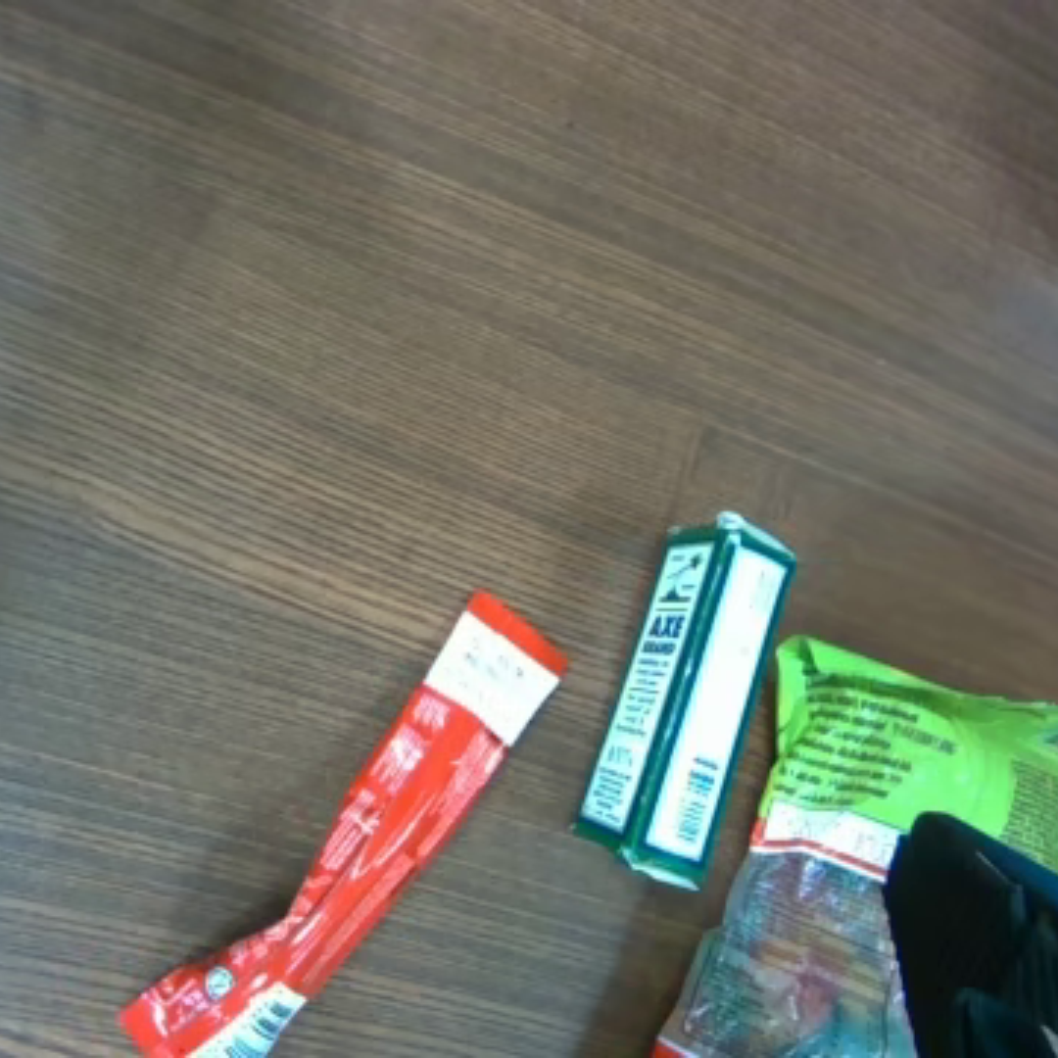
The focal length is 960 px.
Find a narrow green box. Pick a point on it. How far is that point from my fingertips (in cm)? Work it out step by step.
Where the fingertips would meet: pixel (413, 870), depth ≈ 9.5 cm
Narrow green box: pixel (650, 809), depth ≈ 25.3 cm
Forward = object depth - fingertip depth = 25.3 - 9.5 = 15.8 cm
Right of the fingertips ≈ 6.1 cm
Down from the fingertips ≈ 4.0 cm
Total distance = √(forward² + right² + down²) = √(15.8² + 6.1² + 4.0²) = 17.4 cm
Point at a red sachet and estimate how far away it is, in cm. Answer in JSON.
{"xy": [221, 1003], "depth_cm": 23.8}
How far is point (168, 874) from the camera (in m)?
0.247
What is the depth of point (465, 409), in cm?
28.3
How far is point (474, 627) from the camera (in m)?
0.273
